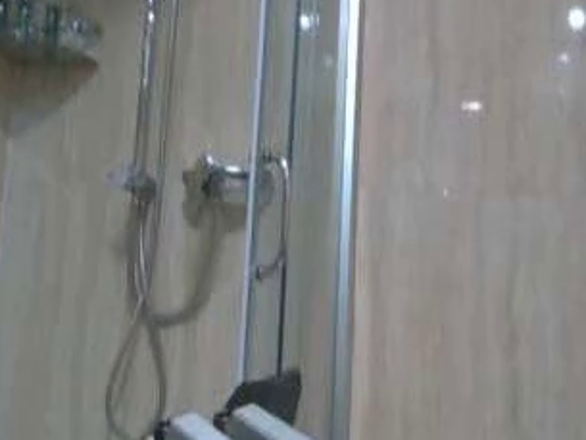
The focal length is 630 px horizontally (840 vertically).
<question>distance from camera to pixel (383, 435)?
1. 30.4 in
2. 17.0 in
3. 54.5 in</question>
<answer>3</answer>
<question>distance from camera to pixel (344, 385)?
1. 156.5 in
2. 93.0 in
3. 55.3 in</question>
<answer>3</answer>
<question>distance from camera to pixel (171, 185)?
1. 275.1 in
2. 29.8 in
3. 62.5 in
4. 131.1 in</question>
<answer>3</answer>
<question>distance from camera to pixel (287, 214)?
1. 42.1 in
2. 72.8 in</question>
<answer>1</answer>
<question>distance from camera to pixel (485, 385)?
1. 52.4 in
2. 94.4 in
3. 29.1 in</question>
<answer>1</answer>
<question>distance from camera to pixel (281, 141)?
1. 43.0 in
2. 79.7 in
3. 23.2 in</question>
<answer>1</answer>
